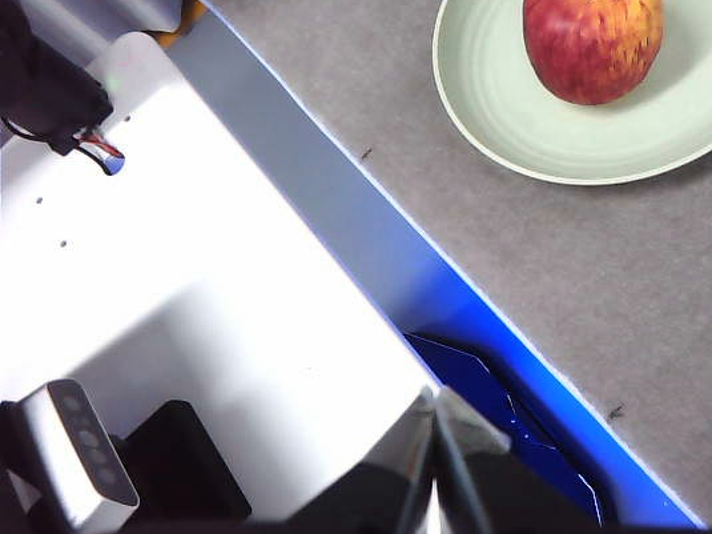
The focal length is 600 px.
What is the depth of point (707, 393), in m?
0.292
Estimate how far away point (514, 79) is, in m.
0.367
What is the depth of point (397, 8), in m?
0.409
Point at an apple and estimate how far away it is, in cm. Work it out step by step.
Position in the image: (592, 27)
Edge pixels: (525, 39), (662, 39)
Apparent size = 662 - 525 = 137 px
Physical size ≈ 6.8 cm
Distance = focal length × physical size / apparent size = 600 × 6.8 / 137 = 29.8 cm
